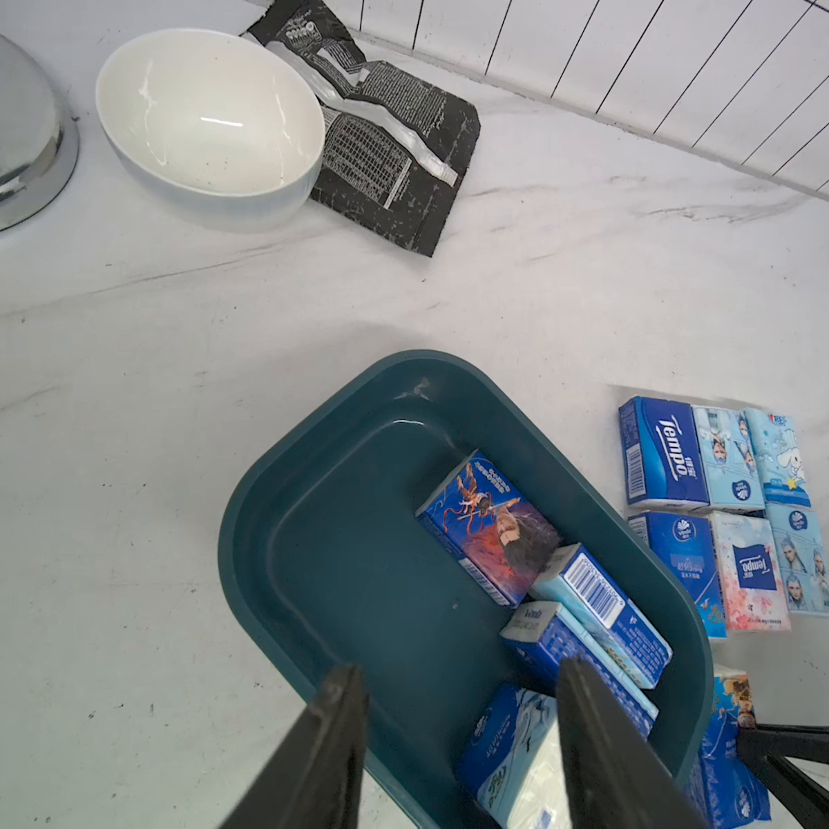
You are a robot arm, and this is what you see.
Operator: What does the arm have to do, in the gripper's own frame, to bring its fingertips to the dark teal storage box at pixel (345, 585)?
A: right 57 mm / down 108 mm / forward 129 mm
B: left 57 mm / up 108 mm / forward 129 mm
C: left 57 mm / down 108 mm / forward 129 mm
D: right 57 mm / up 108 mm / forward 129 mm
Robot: C
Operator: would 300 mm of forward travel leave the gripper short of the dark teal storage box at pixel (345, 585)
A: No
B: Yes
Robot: A
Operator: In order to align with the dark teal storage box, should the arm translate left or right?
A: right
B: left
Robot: B
